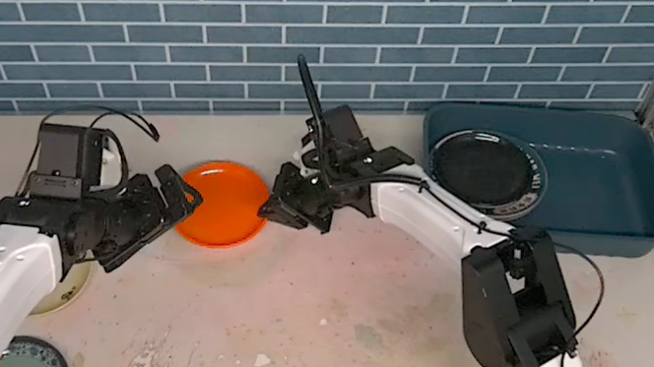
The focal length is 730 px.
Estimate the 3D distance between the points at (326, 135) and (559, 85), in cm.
54.3
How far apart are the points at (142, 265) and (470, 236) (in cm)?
51.8
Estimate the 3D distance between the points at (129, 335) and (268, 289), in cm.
20.2
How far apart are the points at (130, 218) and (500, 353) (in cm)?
40.2
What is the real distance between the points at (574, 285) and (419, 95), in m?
0.42
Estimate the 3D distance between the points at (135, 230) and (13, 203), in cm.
16.5
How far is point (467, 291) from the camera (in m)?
0.70
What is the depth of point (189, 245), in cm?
106.9
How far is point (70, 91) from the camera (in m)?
1.25
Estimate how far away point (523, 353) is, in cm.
68.5
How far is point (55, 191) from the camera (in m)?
0.70
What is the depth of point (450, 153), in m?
1.16
